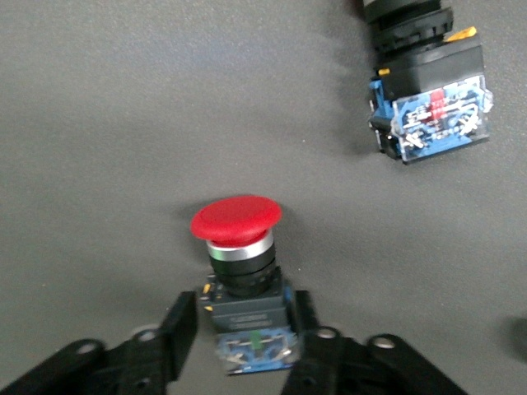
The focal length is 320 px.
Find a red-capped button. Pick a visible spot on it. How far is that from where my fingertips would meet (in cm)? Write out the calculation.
Where the fingertips would meet: pixel (246, 321), depth ≈ 16.4 cm
Red-capped button: pixel (236, 221), depth ≈ 12.8 cm
Ahead = object depth - fingertip depth = 12.8 - 16.4 = -3.6 cm
Right of the fingertips ≈ -0.1 cm
Down from the fingertips ≈ -5.4 cm
Straight-line distance = sqrt(ahead^2 + right^2 + down^2) = sqrt((-3.6)^2 + (-0.1)^2 + (-5.4)^2) = 6.5 cm
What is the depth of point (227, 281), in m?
0.133
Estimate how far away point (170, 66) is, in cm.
14.0
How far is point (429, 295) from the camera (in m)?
0.166
